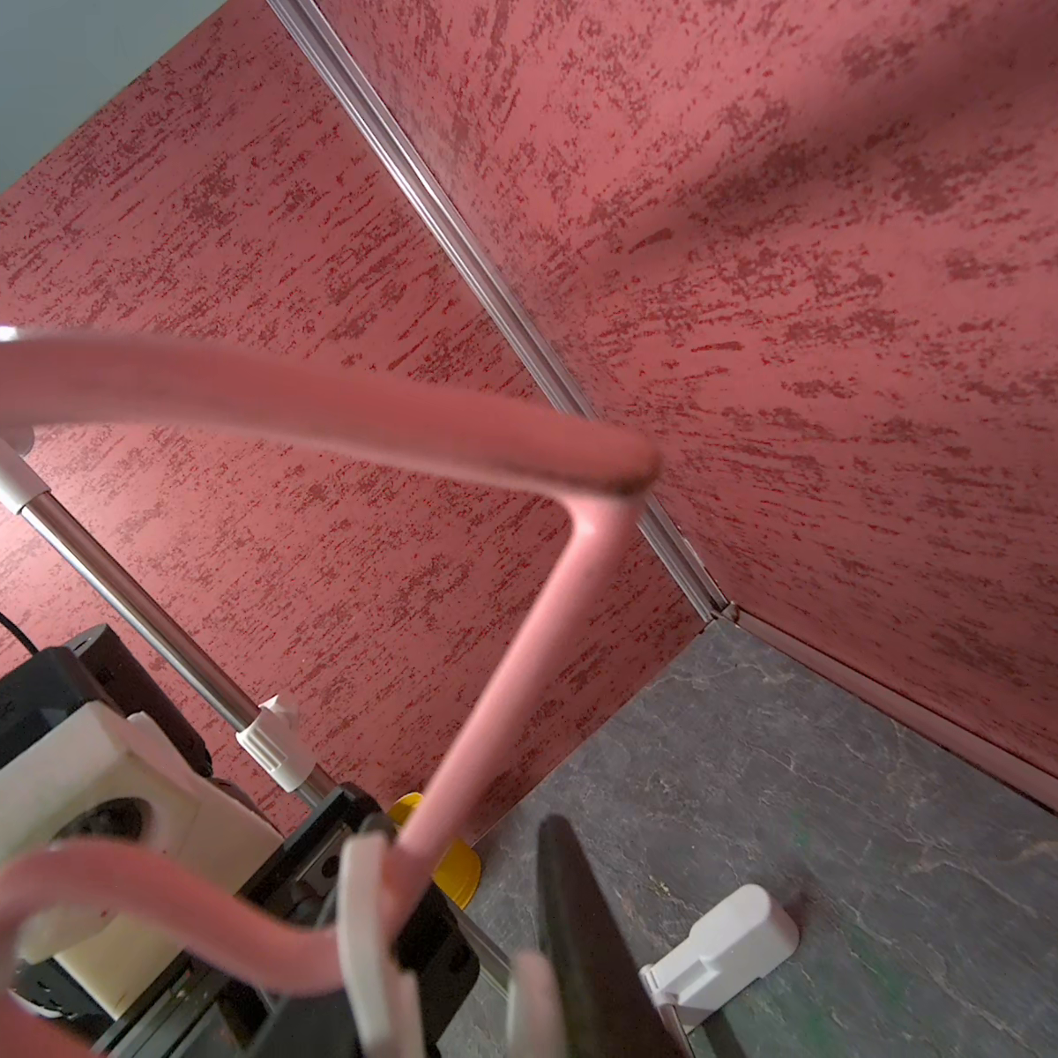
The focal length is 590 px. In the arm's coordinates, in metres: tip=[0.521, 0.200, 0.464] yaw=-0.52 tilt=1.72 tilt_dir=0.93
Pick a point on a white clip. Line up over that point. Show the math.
White clip: at (377, 986)
Spot straight below the gripper: (474, 855)
Error right in the image ≈ -0.003 m
Error up in the image ≈ -0.026 m
Image right, in the arm's axes = (cos(yaw), sin(yaw)) = (cos(-0.52), sin(-0.52)) = (0.868, -0.497)
Image up, in the arm's axes = (-sin(yaw), cos(yaw)) = (0.497, 0.868)
Move = error right × image right + error up × image up = -0.003 × (0.868, -0.497) + (-0.026) × (0.497, 0.868) = (-0.016, -0.021) m
New position = tip + move = (0.521, 0.200) + (-0.016, -0.021) = (0.505, 0.179) m
Distance to move = √((-0.016)² + (-0.021)²) = 0.026 m
Lined up before moving (within 0.02 m)? 0.026 ≥ 0.02, so no
